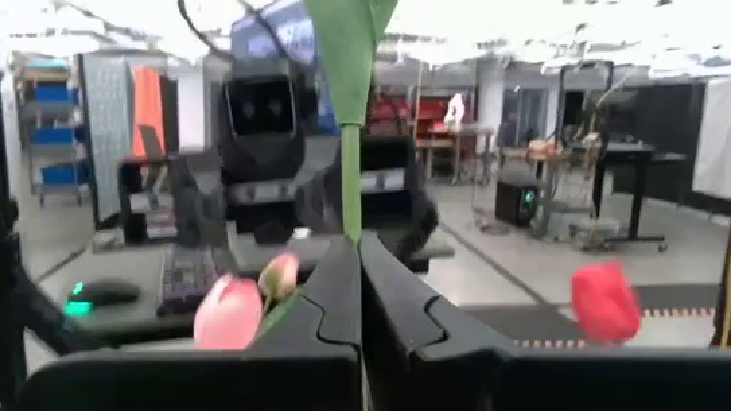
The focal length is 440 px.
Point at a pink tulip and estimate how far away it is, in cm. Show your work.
Position in the image: (229, 313)
Edge pixels: (195, 312), (261, 312)
Span in the image = 261 - 195 = 66 px
Actual span ≈ 3.4 cm
Distance from the camera = focal length * actual span / span in the image = 440 * 3.4 / 66 = 22.7 cm
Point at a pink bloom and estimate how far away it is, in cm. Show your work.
Position in the image: (606, 305)
Edge pixels: (576, 317), (631, 290)
Span in the image = sqrt((631 - 576)^2 + (317 - 290)^2) = 61 px
Actual span ≈ 3.5 cm
Distance from the camera = focal length * actual span / span in the image = 440 * 3.5 / 61 = 25.2 cm
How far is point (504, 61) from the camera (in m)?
4.73
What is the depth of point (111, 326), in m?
0.71
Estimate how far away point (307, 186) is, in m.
0.28
